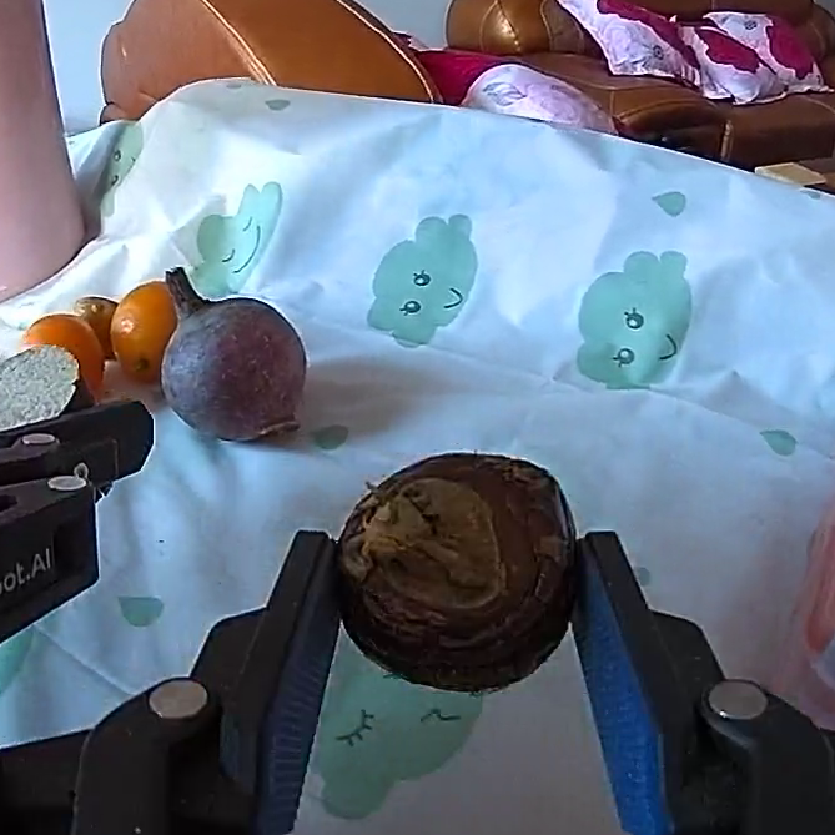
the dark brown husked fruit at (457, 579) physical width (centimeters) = 3.4
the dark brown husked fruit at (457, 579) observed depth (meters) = 0.105
